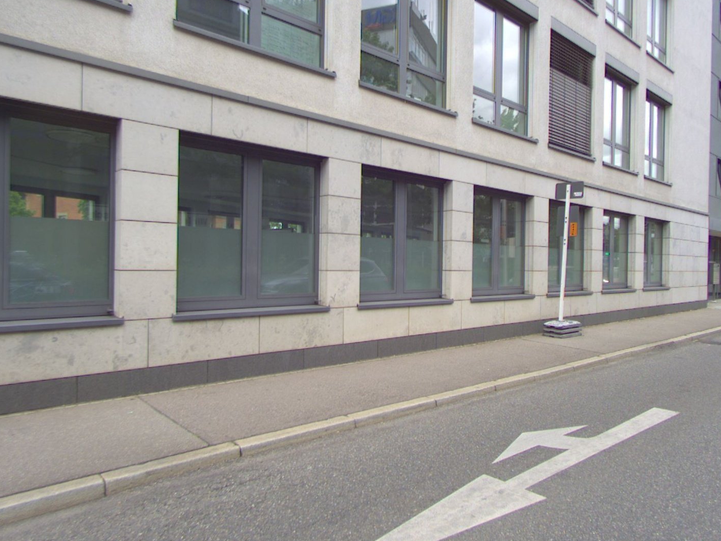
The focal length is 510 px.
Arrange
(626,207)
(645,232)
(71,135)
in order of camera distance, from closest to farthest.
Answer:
1. (71,135)
2. (626,207)
3. (645,232)

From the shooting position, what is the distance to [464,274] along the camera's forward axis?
8.97 meters

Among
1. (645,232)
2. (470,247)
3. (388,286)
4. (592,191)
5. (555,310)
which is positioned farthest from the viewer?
(645,232)

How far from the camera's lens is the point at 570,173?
1143cm

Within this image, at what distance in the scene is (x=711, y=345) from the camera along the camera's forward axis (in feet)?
33.9

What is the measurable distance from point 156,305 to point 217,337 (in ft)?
2.63

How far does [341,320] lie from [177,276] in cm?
233

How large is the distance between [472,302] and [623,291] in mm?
6437

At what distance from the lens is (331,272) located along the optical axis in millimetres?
6998

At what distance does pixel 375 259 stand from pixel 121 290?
3.81 metres

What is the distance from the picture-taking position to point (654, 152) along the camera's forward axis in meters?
15.3

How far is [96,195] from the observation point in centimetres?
521

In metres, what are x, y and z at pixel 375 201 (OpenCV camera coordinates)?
(0.37, -1.63, 12.49)

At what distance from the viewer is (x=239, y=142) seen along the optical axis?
6158 mm

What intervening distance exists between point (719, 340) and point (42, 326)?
40.4 ft

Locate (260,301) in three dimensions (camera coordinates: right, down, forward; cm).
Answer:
(-127, 38, 648)

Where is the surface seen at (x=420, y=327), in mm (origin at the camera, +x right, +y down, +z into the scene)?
(952, 875, 8204)

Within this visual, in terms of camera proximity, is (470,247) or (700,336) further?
(700,336)

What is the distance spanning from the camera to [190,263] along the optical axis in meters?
5.90

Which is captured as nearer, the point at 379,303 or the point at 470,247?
the point at 379,303

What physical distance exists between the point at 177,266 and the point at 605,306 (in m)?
10.8

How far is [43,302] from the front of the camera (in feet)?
16.0
